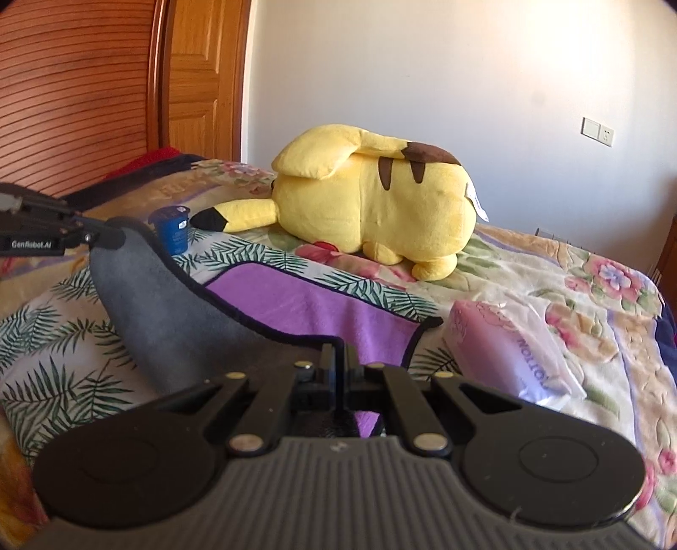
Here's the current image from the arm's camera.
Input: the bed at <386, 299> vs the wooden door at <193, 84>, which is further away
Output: wooden door
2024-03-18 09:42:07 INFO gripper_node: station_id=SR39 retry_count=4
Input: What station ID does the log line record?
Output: The log line records the station ID SR39.
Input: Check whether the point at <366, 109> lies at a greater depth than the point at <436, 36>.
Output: Yes
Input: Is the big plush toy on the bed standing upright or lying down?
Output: Lying down
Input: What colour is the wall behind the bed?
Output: White
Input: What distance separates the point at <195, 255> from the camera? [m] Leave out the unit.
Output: 0.464
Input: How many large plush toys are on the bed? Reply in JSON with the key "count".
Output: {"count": 1}
